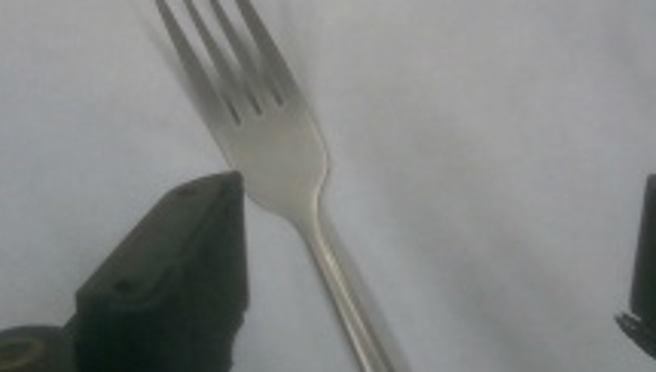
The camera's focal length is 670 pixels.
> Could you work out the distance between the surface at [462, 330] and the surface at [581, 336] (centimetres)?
around 3.0 cm
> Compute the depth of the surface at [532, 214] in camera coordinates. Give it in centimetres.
around 16.6 cm
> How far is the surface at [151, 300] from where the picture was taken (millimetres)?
around 71 mm
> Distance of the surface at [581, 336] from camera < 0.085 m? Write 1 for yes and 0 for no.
0
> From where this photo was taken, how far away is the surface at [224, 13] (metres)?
around 0.175 m
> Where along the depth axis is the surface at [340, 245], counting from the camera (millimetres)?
around 169 mm
